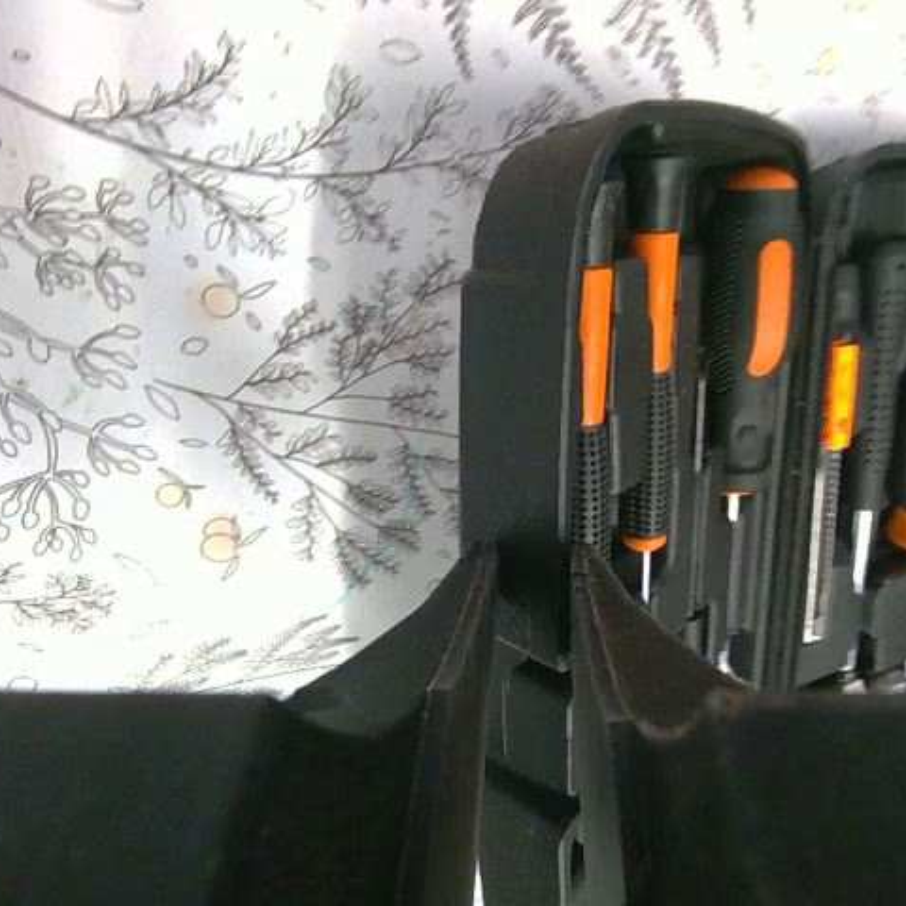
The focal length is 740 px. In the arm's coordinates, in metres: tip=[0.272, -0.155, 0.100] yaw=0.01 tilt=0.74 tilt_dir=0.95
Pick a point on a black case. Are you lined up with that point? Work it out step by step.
Black case: at (508, 340)
Spot straight below the gripper: (532, 554)
Offset right in the picture ~ 0.001 m
Offset up in the picture ~ 0.042 m
Picture right, in the arm's axes = (cos(yaw), sin(yaw)) = (cos(0.01), sin(0.01)) = (1.000, 0.010)
Picture up, in the arm's axes = (-sin(yaw), cos(yaw)) = (-0.010, 1.000)
Move = offset right * picture right + offset up * picture up = 0.001 * (1.000, 0.010) + 0.042 * (-0.010, 1.000) = (0.001, 0.042) m
Target = tip + move = (0.272, -0.155) + (0.001, 0.042) = (0.273, -0.113) m
Length of the move = sqrt(0.001**2 + 0.042**2) = 0.042 m
Lined up (within 0.02 m)? 0.042 >= 0.02, so no
